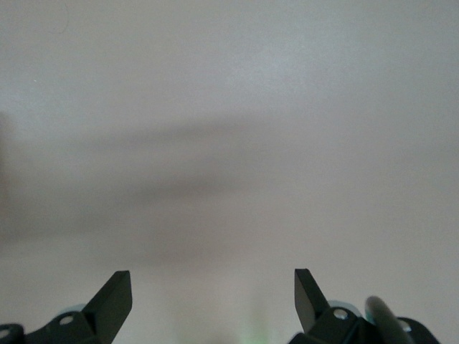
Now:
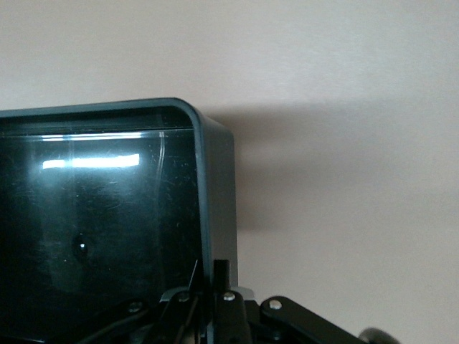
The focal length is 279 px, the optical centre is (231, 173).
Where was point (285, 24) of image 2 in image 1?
[305, 45]
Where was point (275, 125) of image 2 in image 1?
[299, 97]
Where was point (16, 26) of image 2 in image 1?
[148, 44]
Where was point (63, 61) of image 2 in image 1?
[177, 64]
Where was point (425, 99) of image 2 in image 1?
[372, 82]
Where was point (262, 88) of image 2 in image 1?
[292, 78]
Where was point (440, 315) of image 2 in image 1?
[384, 195]
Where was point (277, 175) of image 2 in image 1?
[300, 125]
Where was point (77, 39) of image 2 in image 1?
[187, 52]
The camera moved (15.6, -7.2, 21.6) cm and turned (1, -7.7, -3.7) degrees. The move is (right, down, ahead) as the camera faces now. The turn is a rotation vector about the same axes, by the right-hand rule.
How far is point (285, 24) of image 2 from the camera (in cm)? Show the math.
Same point in image 1: (305, 45)
Lens distortion: small
With the camera's turn undone = (305, 45) rotated by (-1, 7.7, 3.7) degrees = (355, 51)
Disparity in x = 355 − 285 = 70 px
Pixels from centre = 355 − 231 = 124 px
Depth = (focal length × move right − pixels from centre × move ahead) / disparity = (279 × 15.6 − 124 × 21.6) / 70 = (4352.4 − 2678.4) / 70 = 1674 / 70 = 23.9 cm
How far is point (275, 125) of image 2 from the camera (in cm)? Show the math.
Same point in image 1: (299, 97)
Lens distortion: small
With the camera's turn undone = (299, 97) rotated by (-1, 7.7, 3.7) degrees = (345, 105)
Disparity in x = 345 − 275 = 70 px
Pixels from centre = 345 − 231 = 114 px
Depth = (focal length × move right − pixels from centre × move ahead) / disparity = (279 × 15.6 − 114 × 21.6) / 70 = (4352.4 − 2462.4) / 70 = 1890 / 70 = 27.0 cm
